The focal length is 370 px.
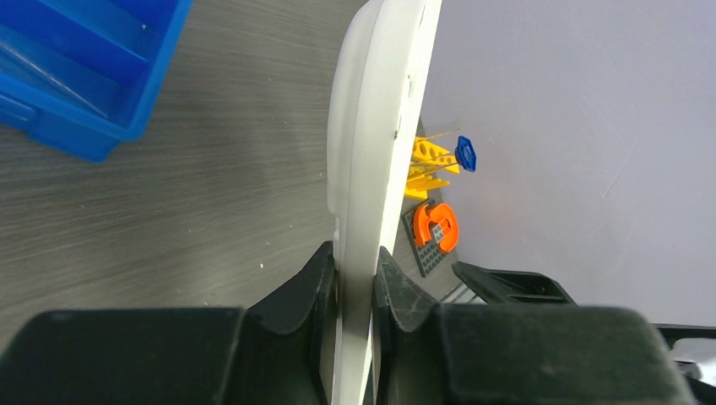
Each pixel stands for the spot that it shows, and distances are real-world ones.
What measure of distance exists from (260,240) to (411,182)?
0.331m

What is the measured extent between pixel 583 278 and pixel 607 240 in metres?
0.090

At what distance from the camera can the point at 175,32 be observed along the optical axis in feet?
1.067

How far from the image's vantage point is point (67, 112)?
0.250 meters

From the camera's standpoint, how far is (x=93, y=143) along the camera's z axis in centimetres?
29.7

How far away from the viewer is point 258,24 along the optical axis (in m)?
0.520

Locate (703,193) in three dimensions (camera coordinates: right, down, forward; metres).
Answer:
(0.571, -0.016, 0.596)

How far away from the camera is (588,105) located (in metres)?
0.673

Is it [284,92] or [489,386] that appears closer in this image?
[489,386]

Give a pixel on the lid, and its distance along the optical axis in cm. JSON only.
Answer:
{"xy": [380, 127], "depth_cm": 8.5}

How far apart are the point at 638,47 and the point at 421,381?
0.795 metres

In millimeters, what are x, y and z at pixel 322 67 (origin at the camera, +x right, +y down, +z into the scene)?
(-59, -229, 611)

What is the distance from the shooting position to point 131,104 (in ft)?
1.018

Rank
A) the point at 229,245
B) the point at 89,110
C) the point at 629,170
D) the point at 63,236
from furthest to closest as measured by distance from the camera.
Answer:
the point at 629,170
the point at 229,245
the point at 89,110
the point at 63,236

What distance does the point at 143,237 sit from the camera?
349mm

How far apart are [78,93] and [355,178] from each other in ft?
1.174

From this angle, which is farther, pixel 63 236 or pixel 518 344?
pixel 63 236

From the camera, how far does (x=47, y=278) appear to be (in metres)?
0.290

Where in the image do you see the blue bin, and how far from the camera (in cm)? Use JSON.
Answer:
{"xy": [76, 67], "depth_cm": 33.0}
